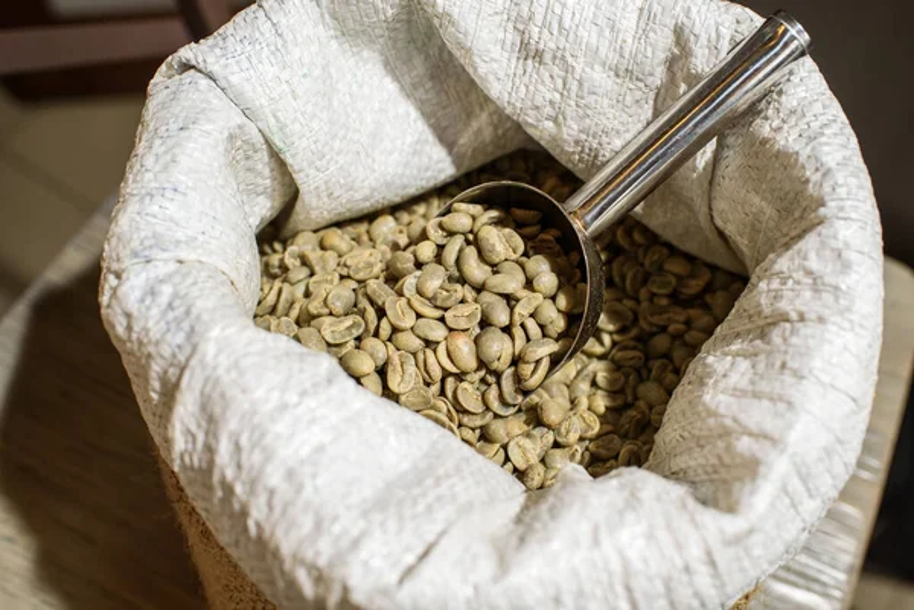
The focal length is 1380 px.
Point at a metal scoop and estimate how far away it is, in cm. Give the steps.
Location: (654, 154)
Edges: (553, 368), (800, 26)
Span in the image = √((800 − 553)² + (368 − 26)²) = 422 px
Physical span ≈ 10.8 cm
Depth = focal length × physical span ÷ span in the image = 1380 × 10.8 ÷ 422 = 35.3 cm
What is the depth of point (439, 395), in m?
0.370
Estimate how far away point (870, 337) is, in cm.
31.2
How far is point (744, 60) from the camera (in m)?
0.345
